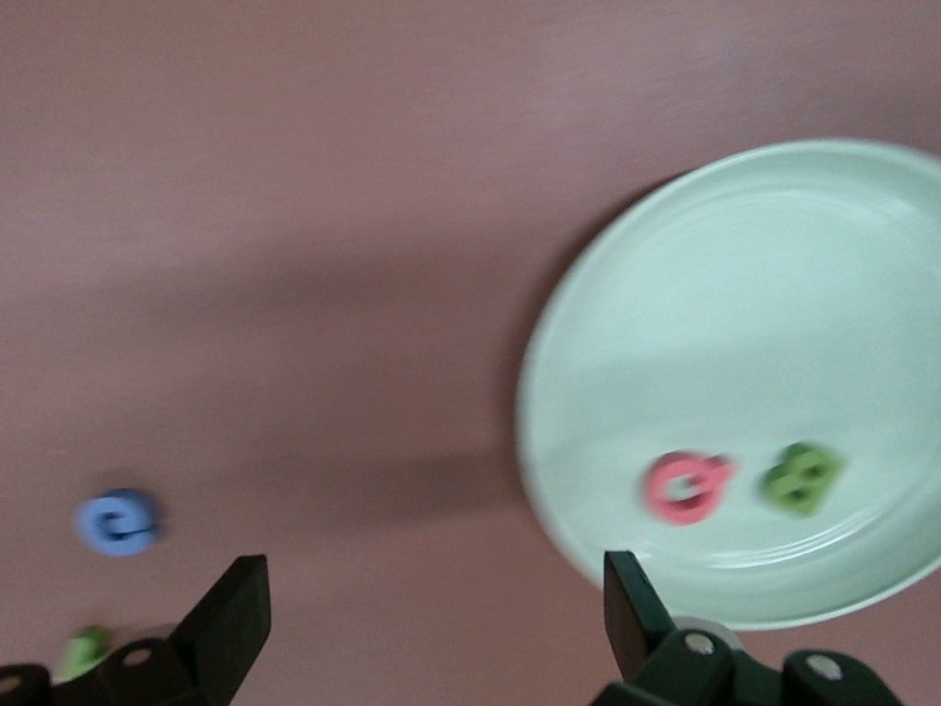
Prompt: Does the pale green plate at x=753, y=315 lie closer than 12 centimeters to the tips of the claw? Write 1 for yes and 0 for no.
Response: 0

